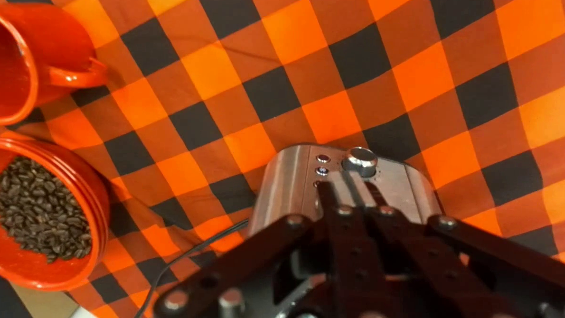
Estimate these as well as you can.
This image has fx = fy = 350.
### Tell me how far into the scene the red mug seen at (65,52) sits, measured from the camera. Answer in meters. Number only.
0.280

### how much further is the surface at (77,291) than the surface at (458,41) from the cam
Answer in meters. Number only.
0.192

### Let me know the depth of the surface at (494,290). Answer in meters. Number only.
0.107

